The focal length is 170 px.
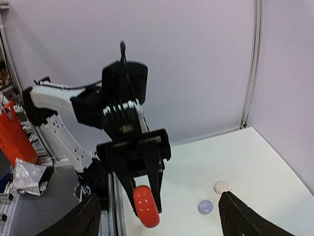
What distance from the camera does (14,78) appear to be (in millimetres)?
473

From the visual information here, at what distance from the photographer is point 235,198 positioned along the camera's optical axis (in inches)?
3.10

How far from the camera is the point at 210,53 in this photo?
62.8cm

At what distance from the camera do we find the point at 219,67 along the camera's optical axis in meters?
0.67

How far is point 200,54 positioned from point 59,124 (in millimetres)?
568

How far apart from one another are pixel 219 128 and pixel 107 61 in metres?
0.65

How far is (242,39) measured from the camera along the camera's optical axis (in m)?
0.61

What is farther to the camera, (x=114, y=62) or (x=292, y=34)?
(x=292, y=34)

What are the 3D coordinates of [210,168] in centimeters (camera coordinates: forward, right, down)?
(62.5, 21.3, 20.2)

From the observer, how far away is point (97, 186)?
553mm

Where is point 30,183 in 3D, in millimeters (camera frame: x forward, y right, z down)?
(536, -546, 286)

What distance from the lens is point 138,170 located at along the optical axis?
235 mm

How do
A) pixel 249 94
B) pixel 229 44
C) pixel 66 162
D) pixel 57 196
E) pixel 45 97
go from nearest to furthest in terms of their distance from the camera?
pixel 45 97 < pixel 57 196 < pixel 229 44 < pixel 66 162 < pixel 249 94

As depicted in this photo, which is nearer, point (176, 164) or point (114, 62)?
point (114, 62)

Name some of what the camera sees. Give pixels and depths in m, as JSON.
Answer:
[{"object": "red case", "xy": [146, 206], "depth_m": 0.145}]

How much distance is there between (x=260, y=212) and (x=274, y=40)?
26.08 inches

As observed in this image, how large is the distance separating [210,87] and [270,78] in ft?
0.95

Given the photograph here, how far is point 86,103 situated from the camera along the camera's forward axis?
285mm
